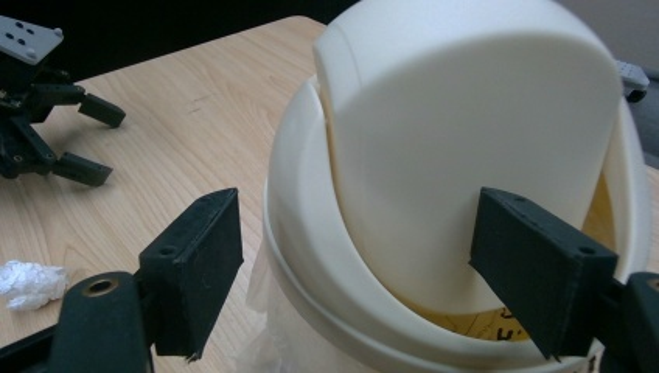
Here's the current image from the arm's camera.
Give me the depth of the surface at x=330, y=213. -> about 90 mm
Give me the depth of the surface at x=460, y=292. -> about 98 mm
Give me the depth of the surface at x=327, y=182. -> about 91 mm
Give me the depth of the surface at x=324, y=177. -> about 91 mm
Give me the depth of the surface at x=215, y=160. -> about 345 mm
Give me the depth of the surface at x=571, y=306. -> about 66 mm
